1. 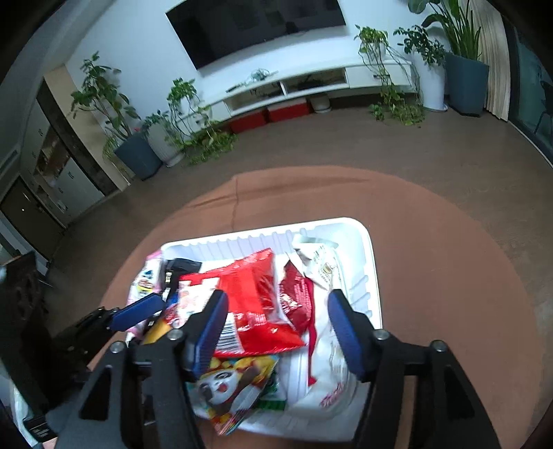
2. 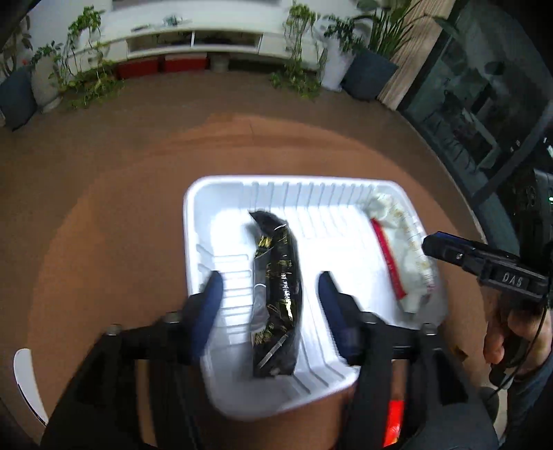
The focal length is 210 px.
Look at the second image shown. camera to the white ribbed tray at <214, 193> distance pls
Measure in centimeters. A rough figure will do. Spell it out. Eighteen centimetres.
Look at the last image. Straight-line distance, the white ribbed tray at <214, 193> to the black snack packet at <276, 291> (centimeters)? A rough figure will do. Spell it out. Ten centimetres.
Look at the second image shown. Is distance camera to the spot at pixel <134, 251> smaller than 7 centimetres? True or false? False.
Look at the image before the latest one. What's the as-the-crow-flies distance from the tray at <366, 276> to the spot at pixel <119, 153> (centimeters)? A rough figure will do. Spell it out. Two hundred thirty-two centimetres.
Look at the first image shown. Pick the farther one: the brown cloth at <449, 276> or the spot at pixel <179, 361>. The brown cloth at <449, 276>.
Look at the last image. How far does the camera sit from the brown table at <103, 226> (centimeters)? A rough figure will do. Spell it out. Seventeen centimetres.
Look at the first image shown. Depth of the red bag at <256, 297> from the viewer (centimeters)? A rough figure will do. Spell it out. Fifteen centimetres.
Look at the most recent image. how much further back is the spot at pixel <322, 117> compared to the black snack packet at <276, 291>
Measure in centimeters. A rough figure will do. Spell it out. One hundred thirteen centimetres.
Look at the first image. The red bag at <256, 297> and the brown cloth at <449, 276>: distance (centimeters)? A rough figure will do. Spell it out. Seventeen centimetres.
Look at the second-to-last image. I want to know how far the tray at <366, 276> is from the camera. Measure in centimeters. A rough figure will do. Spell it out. Fifteen centimetres.
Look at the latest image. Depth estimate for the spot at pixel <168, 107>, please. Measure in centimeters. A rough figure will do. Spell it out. Ninety-seven centimetres.
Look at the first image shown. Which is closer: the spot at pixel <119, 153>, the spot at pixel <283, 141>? The spot at pixel <283, 141>.
